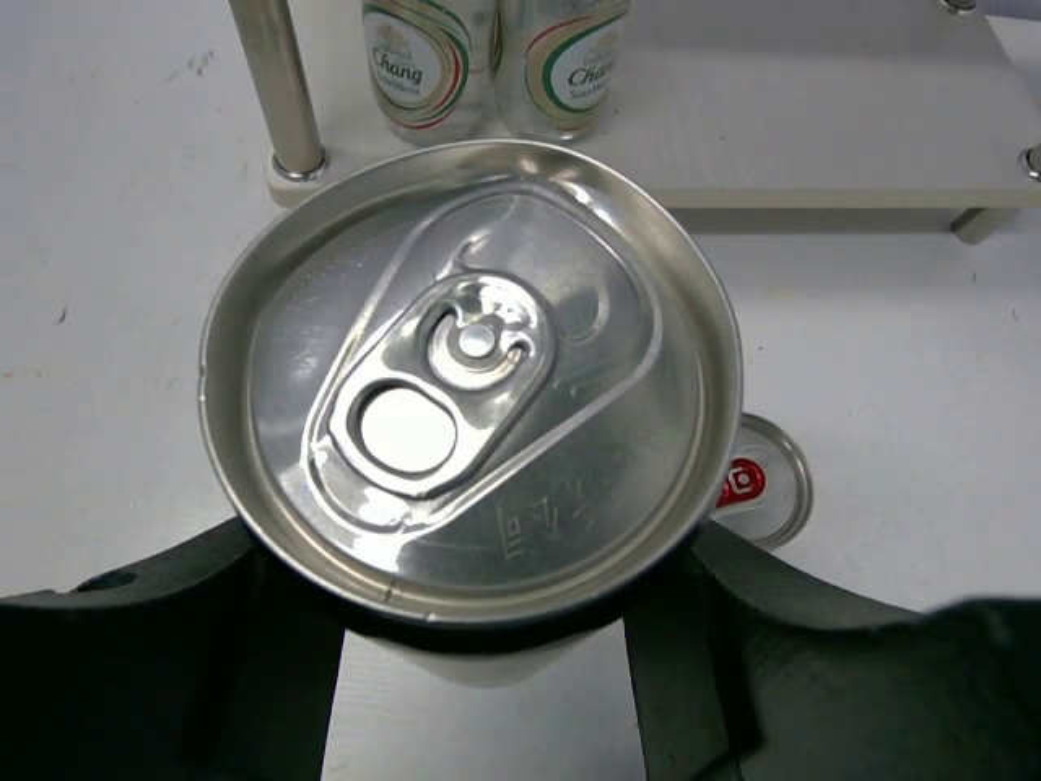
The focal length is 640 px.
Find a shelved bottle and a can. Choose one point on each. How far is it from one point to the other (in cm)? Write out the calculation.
Shelved bottle: at (428, 47), depth ~ 29.6 cm
Can: at (472, 375), depth ~ 10.2 cm
Gap in the image plane ~ 16.3 cm
Depth gap = 29.6 - 10.2 = 19.4 cm
Straight-line distance = sqrt(gap in the image plane**2 + depth gap**2) = sqrt(16.3**2 + 19.4**2) = 25.3 cm
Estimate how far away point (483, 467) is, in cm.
9.7
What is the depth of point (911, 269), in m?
0.44
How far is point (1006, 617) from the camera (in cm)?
4.0
